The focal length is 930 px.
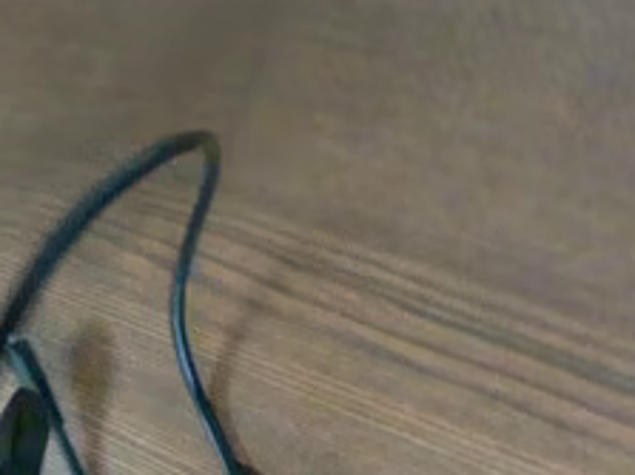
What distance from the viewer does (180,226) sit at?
38.8cm

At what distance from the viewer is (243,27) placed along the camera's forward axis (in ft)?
1.347

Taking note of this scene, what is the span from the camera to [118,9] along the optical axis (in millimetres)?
431

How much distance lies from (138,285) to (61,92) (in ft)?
0.353

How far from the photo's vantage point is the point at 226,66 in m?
0.406

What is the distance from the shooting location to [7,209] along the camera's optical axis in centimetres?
41.3

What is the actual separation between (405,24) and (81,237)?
0.162m

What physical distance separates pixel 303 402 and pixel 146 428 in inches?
2.55

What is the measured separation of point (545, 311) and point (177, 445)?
0.472ft

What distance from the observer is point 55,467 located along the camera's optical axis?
368mm

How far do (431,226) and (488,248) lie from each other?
0.022 m

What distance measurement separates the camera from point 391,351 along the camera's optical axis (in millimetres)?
351

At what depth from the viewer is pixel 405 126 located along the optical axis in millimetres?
378

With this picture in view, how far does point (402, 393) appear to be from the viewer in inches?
13.61

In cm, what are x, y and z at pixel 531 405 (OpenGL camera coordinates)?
(7.0, -5.8, -33.5)

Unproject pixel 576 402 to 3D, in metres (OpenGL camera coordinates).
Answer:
(0.084, -0.056, -0.332)

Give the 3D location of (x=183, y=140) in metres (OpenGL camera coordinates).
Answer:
(-0.059, 0.042, -0.400)
